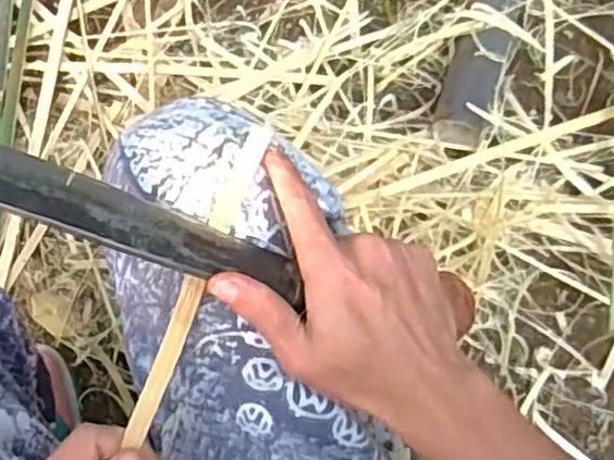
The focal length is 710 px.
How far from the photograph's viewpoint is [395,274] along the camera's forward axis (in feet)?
1.298

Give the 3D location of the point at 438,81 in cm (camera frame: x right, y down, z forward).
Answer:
(16.2, -19.1, 93.1)

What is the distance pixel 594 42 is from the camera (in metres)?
0.968

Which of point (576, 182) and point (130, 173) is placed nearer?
point (130, 173)

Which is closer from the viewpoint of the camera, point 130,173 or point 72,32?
point 130,173

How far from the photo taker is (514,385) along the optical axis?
83.6 centimetres

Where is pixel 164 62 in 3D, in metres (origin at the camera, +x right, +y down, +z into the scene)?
(-0.181, -0.215, 0.884)

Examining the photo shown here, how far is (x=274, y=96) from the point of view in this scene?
88.6 centimetres

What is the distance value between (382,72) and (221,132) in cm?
54.7

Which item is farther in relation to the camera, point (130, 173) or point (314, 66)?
point (314, 66)

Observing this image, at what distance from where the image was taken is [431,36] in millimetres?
914

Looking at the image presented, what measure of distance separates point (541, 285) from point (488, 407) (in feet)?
1.704

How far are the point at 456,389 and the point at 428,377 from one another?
1.5cm

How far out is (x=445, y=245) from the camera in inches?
33.74

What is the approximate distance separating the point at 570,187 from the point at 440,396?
590 mm

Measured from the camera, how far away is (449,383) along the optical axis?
1.286 ft

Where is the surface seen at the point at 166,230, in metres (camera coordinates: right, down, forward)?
(-0.075, 0.000, 0.376)

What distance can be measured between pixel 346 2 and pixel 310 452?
66.9cm

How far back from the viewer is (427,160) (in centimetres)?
87.4

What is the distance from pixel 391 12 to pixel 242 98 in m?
0.235

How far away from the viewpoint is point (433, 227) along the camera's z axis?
85.7cm
